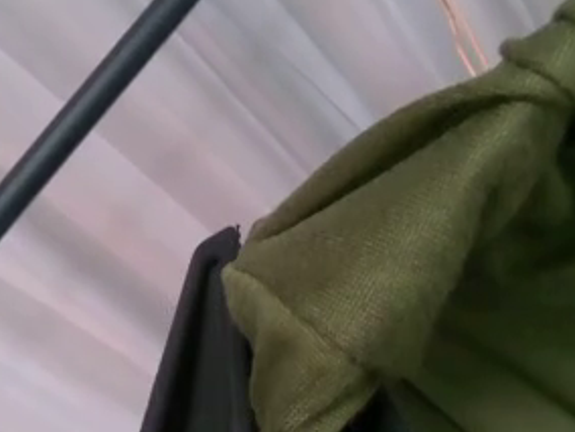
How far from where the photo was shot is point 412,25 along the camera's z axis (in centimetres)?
137.7

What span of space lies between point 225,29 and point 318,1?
190mm

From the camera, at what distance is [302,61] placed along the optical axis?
4.078ft

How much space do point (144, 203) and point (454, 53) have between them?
734mm

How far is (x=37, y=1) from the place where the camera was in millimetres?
977

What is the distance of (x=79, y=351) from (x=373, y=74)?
0.773m

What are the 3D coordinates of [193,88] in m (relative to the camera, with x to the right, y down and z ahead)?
(-0.167, -0.220, 1.156)

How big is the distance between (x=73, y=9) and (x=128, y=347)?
597 mm

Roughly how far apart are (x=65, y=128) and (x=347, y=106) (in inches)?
38.00

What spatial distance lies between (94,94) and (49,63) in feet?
2.221

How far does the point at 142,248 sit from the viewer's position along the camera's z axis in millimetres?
1178

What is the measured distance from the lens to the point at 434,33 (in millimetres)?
1411

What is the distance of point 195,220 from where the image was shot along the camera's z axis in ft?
3.938

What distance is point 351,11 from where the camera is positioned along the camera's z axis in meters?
1.286

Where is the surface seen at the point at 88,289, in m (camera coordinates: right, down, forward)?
(-0.353, 0.129, 1.123)

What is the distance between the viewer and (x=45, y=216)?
1055mm

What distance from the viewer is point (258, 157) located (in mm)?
1257

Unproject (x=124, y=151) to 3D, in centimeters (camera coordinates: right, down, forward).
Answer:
(-27.7, -10.8, 109.9)
